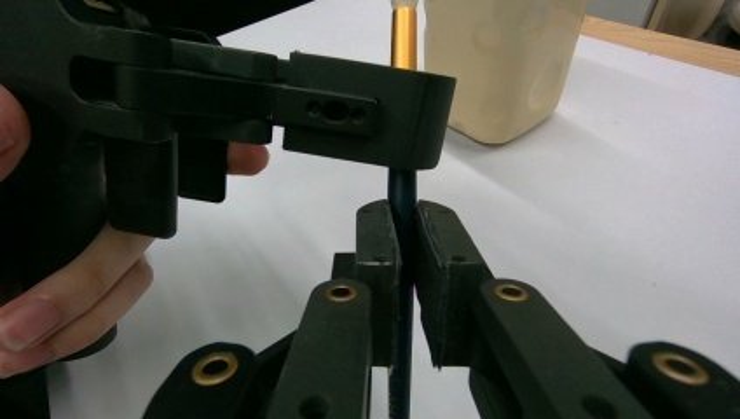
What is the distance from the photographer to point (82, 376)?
190 millimetres

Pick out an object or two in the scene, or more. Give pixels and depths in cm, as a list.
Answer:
- gold ferrule (402, 41): 8.2 cm
- dark handle (402, 201): 9.2 cm
- cup (501, 67): 22.5 cm

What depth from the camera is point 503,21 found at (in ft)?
0.678

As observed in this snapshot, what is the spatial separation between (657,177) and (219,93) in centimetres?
26.6

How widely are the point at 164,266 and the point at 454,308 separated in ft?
0.703

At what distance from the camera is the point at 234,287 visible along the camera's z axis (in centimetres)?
21.7

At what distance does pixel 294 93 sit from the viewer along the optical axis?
88 mm

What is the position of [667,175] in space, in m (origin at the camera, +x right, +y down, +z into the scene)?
(0.189, -0.021, 0.239)

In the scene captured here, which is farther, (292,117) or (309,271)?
(309,271)

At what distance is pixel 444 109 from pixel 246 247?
17.9cm

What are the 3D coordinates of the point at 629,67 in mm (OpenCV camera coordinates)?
(227, -124, 329)

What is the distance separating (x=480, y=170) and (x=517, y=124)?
0.040 metres

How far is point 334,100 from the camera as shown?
0.090 meters

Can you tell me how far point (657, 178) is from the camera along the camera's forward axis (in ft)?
0.779

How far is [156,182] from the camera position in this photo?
0.331 feet

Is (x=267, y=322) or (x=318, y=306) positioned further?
(x=267, y=322)

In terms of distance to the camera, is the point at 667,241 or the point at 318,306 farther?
the point at 667,241

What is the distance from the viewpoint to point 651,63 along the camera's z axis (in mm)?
329
